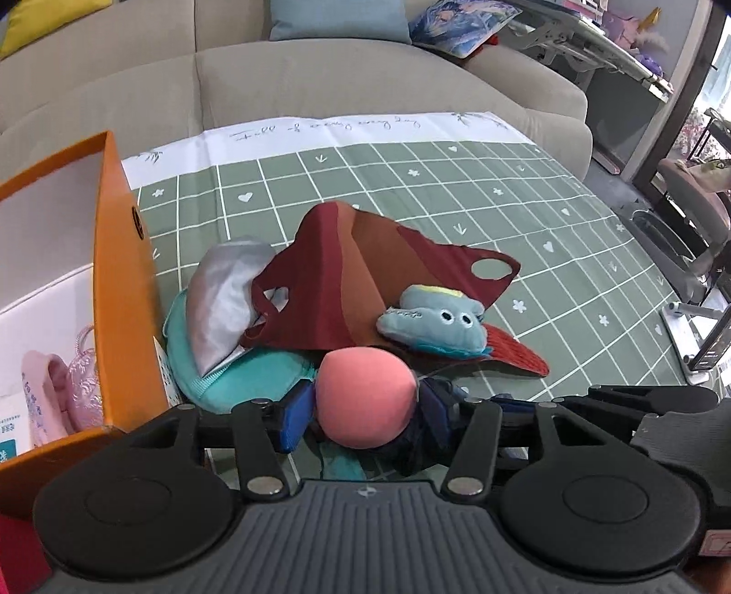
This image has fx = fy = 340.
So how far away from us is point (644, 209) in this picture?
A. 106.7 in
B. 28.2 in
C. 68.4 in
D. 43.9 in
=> D. 43.9 in
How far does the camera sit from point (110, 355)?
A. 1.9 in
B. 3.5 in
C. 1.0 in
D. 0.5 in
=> B. 3.5 in
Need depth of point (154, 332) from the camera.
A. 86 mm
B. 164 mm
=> B. 164 mm
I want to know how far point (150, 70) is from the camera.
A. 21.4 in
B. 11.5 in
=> A. 21.4 in
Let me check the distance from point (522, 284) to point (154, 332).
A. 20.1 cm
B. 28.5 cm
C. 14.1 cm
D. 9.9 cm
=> B. 28.5 cm
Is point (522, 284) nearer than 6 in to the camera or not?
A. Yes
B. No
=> B. No
